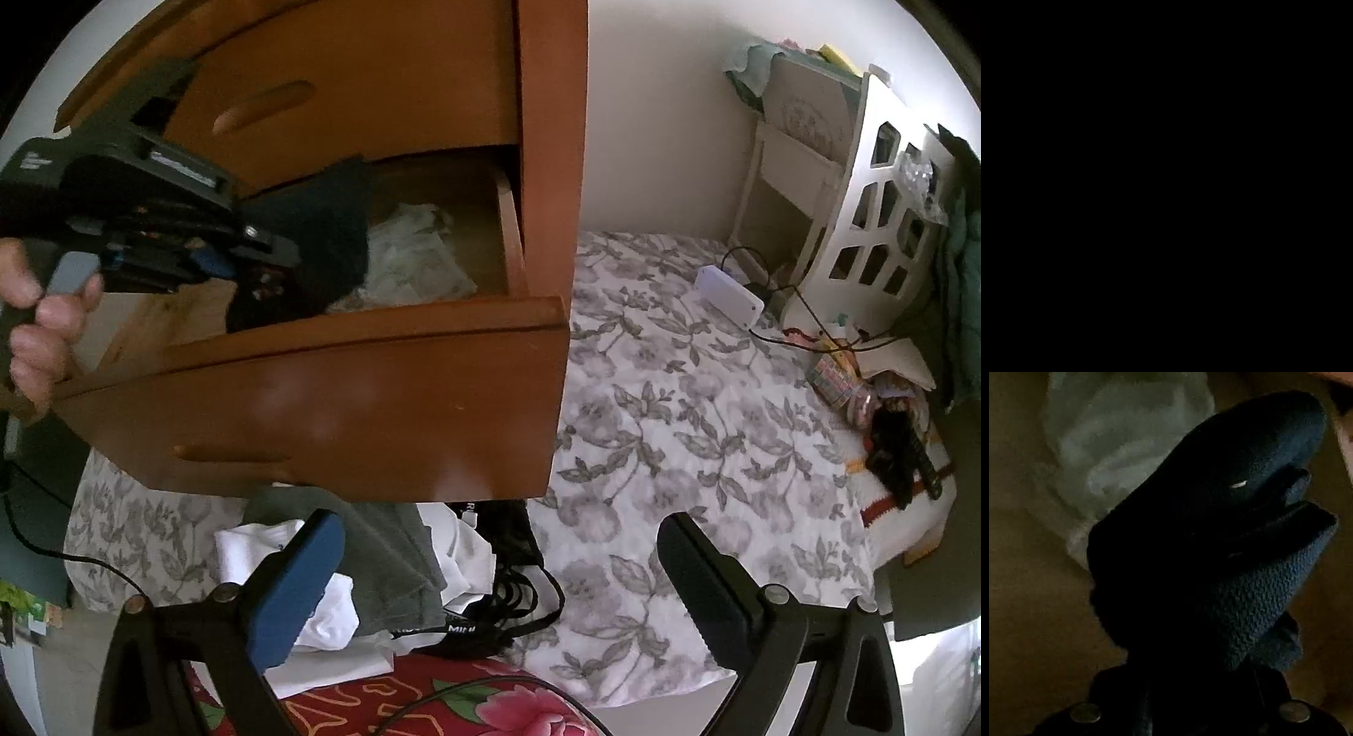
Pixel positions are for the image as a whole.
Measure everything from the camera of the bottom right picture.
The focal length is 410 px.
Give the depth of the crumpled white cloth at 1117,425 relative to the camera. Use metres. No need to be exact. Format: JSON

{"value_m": 0.22}

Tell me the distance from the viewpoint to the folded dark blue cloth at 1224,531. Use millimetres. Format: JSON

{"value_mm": 100}

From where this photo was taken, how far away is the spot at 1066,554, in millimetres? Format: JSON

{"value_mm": 207}

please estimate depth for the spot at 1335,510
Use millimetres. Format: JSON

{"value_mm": 240}

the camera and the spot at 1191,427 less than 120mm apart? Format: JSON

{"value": false}

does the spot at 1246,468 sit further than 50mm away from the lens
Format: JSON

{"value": true}

